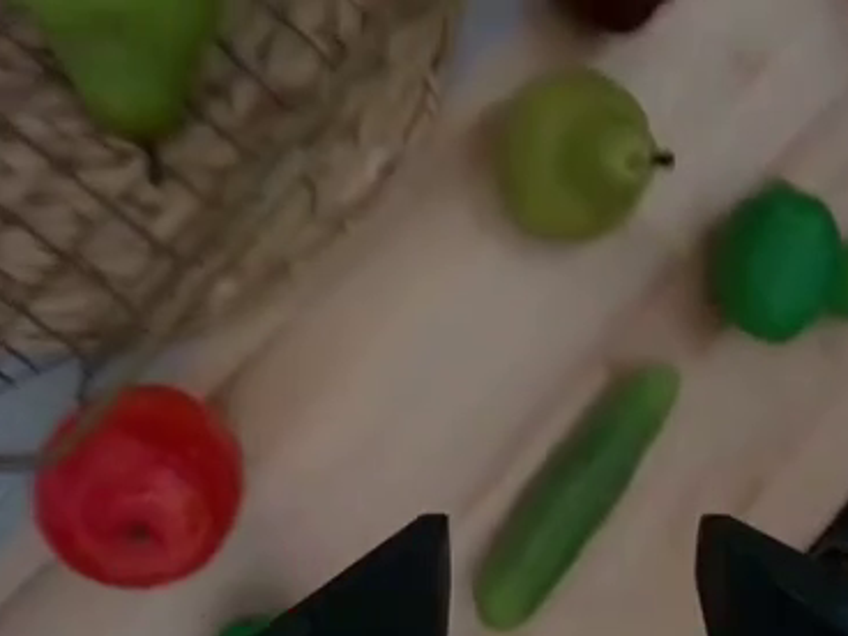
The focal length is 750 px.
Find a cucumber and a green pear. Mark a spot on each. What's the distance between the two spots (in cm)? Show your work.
Cucumber: pixel (572, 494), depth: about 39.4 cm
Green pear: pixel (579, 157), depth: about 33.3 cm
Gap across the image: about 15.6 cm
Depth gap = 39.4 - 33.3 = 6.1 cm
Straight-line distance = sqrt(gap across the image^2 + depth gap^2) = sqrt(15.6^2 + 6.1^2) = 16.8 cm
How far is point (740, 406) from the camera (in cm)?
46.6
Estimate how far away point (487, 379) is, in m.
0.404
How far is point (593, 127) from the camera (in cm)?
33.1
